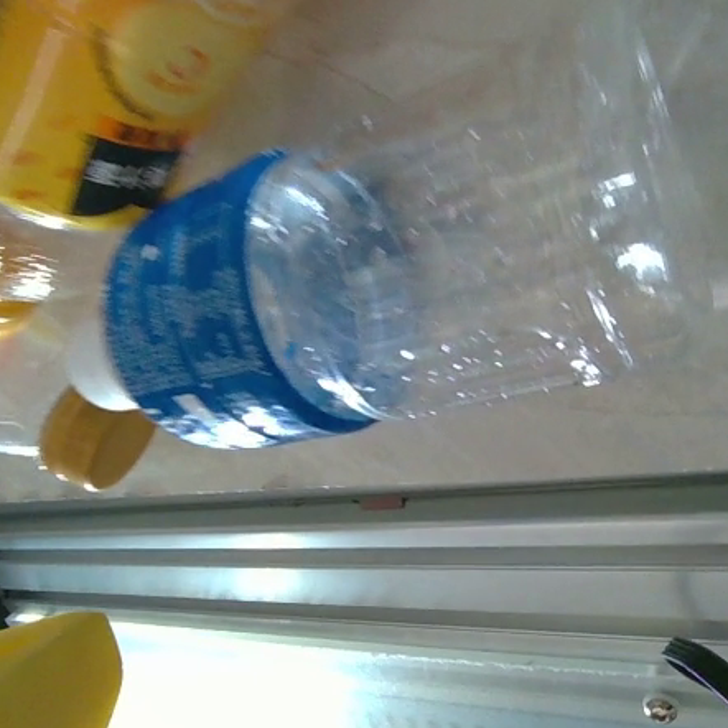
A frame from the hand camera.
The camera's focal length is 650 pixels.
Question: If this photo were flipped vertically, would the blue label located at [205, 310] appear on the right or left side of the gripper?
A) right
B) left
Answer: B)

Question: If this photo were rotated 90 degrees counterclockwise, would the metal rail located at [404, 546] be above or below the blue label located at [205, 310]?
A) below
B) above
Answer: B)

